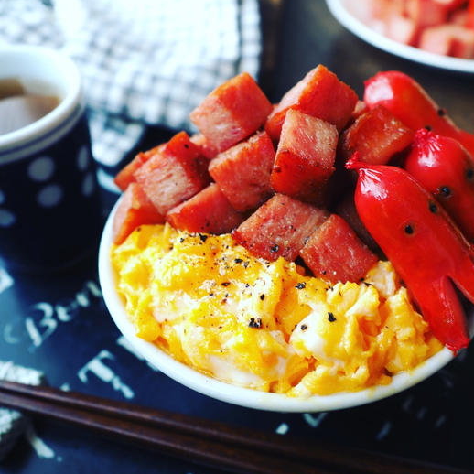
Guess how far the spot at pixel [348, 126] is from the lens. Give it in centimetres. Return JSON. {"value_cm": 29}
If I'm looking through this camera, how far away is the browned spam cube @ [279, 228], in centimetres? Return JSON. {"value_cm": 28}
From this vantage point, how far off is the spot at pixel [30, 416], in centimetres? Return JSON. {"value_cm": 30}
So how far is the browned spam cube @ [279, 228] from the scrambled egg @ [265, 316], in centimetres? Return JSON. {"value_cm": 3}
